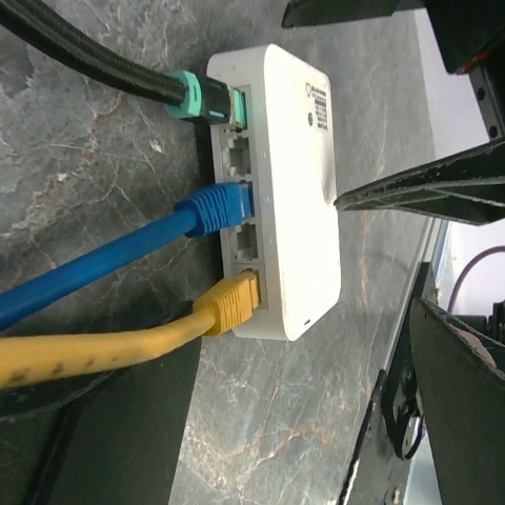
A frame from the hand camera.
How far apart are the jaw tips and the yellow plug @ (228, 300), in m?

0.028

